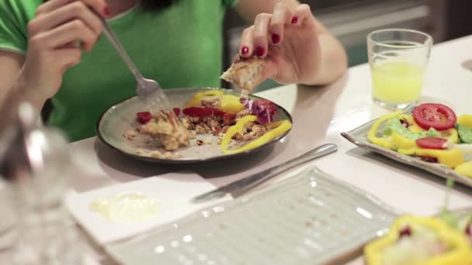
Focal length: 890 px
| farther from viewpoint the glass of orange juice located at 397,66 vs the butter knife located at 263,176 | glass of orange juice |
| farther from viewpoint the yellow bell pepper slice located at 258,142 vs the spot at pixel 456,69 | spot at pixel 456,69 |
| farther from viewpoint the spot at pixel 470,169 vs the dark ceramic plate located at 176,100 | dark ceramic plate located at 176,100 |
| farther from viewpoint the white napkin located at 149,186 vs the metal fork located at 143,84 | metal fork |
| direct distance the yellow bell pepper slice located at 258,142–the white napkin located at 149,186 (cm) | 15 |
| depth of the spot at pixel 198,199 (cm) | 96 |
